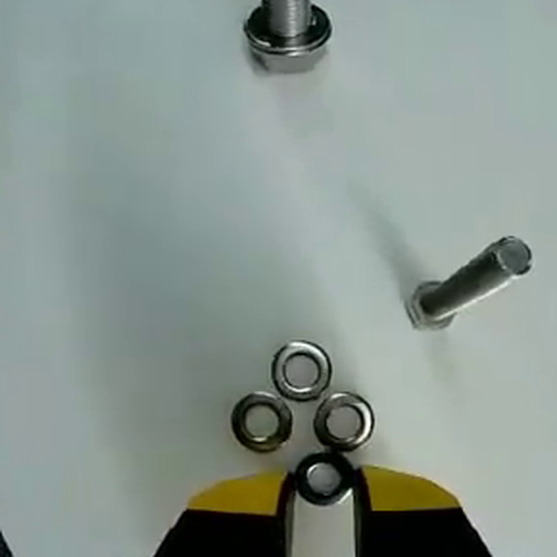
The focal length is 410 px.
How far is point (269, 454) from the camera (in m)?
0.127
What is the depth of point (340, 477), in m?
0.124
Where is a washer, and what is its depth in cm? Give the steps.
Position in the image: (302, 348)
Edge pixels: (271, 370), (331, 370)
Span in the image = 331 - 271 = 60 px
Actual span ~ 2.0 cm
Distance from the camera = focal length * actual span / span in the image = 410 * 2.0 / 60 = 13.7 cm
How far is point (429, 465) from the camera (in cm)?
12.7
